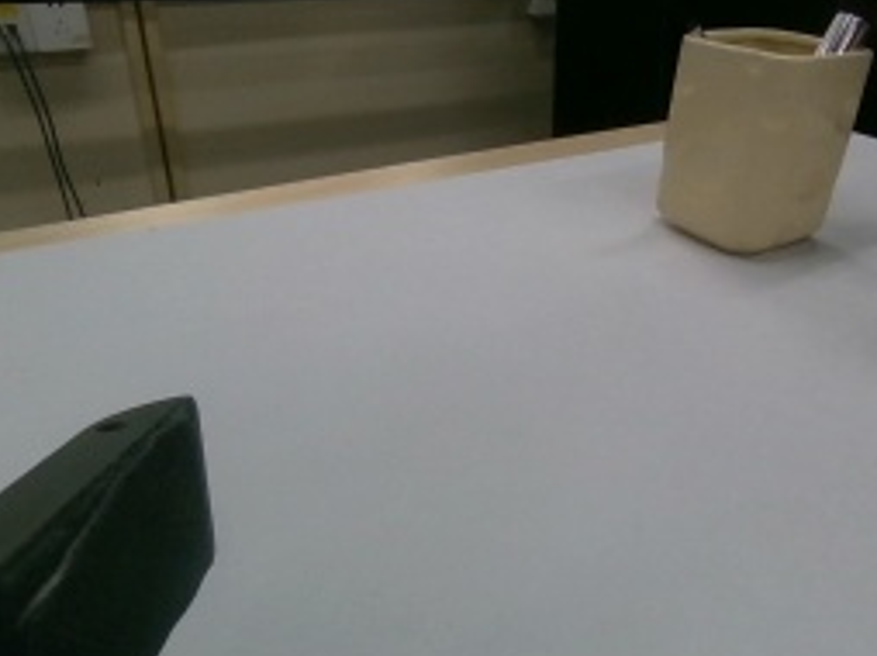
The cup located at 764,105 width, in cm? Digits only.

9.4

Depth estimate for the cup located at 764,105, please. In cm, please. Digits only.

37.9

